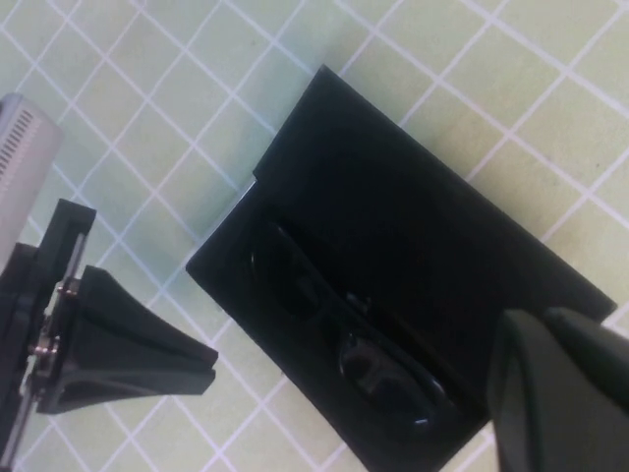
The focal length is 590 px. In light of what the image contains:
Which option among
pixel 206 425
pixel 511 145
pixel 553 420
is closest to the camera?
pixel 553 420

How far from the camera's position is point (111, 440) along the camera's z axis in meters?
0.372

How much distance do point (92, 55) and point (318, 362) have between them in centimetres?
25.7

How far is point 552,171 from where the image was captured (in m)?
0.291

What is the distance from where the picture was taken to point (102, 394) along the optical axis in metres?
0.277

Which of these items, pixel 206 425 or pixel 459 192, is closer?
pixel 459 192

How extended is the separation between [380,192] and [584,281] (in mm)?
97

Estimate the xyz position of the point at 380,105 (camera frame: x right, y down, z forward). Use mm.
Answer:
(37, -78, 324)

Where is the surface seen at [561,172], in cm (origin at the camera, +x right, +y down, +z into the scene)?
(12.0, -3.7, 28.9)

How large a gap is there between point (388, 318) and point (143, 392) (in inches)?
4.78

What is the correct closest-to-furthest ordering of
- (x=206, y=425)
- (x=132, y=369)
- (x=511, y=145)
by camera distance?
(x=132, y=369) < (x=511, y=145) < (x=206, y=425)

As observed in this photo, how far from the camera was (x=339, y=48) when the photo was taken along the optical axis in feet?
1.103

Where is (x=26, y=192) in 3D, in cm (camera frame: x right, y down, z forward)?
(-11.2, -2.2, 23.5)

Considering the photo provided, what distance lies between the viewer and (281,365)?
304 mm

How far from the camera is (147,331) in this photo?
0.269 metres

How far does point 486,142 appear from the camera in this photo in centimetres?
30.3

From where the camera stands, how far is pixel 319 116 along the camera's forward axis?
0.300 metres

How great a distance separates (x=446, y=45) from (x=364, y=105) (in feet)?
0.211

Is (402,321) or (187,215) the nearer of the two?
(402,321)

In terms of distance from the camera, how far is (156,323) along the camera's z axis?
0.907ft

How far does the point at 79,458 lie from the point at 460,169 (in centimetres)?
29.2

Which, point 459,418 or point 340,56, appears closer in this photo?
point 459,418

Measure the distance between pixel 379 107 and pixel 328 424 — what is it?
0.174 m
